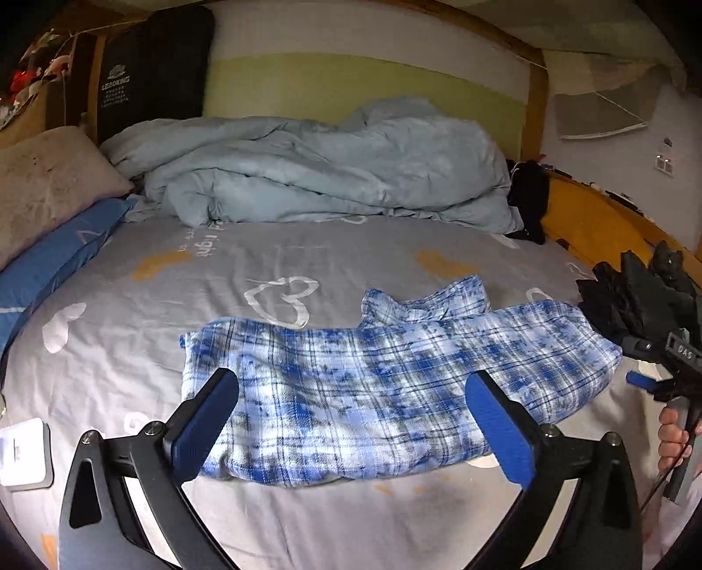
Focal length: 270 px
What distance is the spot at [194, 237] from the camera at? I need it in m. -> 0.530 m
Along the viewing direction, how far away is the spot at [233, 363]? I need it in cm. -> 22.0 cm
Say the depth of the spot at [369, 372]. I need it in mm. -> 255 mm
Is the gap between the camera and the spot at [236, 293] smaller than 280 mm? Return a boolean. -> false
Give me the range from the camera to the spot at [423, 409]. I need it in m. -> 0.212 m
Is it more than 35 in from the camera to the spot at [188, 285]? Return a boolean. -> false
